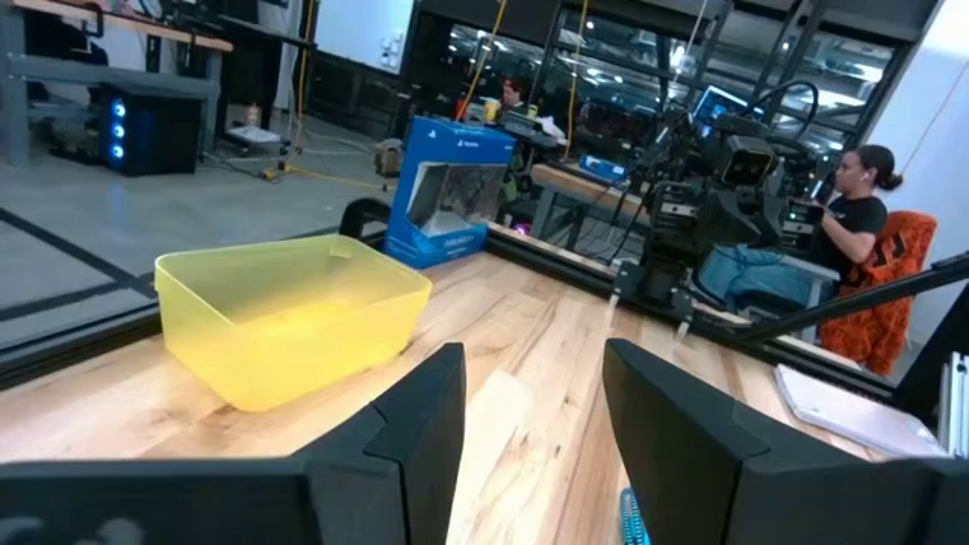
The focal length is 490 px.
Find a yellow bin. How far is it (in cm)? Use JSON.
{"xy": [291, 312], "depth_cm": 44.2}
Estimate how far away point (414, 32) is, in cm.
417.5
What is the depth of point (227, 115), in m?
3.81
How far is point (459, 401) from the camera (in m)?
0.09
